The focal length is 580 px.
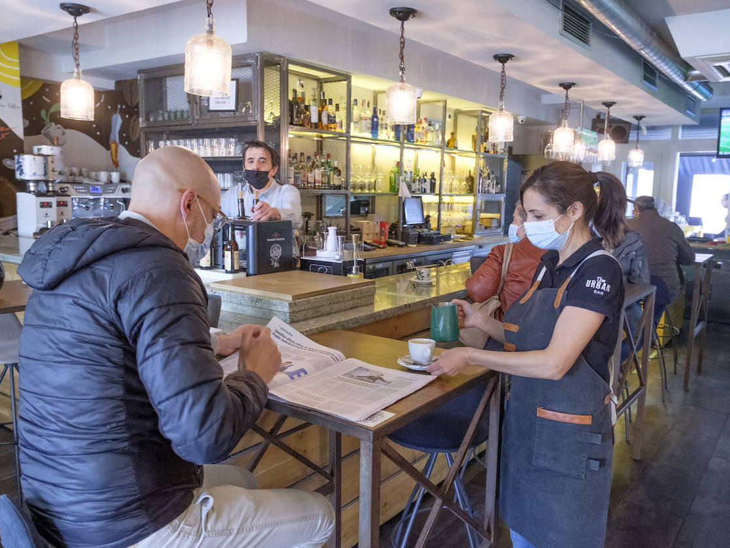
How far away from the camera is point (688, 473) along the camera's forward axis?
332 centimetres

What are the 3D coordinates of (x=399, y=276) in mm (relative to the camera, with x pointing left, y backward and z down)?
(-235, -3876, 15)

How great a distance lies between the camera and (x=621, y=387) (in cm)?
313

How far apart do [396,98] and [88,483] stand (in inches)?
129

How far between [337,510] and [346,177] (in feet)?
13.2

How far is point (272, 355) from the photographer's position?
1.53 metres

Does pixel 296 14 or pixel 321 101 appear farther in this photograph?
pixel 321 101

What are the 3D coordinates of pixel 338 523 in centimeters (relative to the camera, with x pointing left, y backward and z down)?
(10, -214, 92)

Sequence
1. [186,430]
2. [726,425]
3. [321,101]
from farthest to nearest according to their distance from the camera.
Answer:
1. [321,101]
2. [726,425]
3. [186,430]

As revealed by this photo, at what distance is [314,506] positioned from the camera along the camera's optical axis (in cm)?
157

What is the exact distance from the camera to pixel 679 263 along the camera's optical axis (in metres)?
5.04

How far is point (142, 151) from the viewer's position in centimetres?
577

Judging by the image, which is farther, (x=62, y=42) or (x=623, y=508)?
(x=62, y=42)

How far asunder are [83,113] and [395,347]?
3.21 meters

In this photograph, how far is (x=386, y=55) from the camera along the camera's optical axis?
5.70 meters

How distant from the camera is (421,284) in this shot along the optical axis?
3391 millimetres

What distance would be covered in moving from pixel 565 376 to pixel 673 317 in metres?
5.28

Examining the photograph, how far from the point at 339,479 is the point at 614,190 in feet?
7.01

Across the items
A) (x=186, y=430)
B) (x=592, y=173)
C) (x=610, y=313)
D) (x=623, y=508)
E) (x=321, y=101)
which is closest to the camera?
(x=186, y=430)

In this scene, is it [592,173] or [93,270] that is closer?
[93,270]

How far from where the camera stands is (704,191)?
12277 mm

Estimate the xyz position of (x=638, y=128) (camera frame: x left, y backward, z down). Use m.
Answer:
(-3.99, -8.19, -2.12)

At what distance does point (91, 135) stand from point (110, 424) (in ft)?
20.2
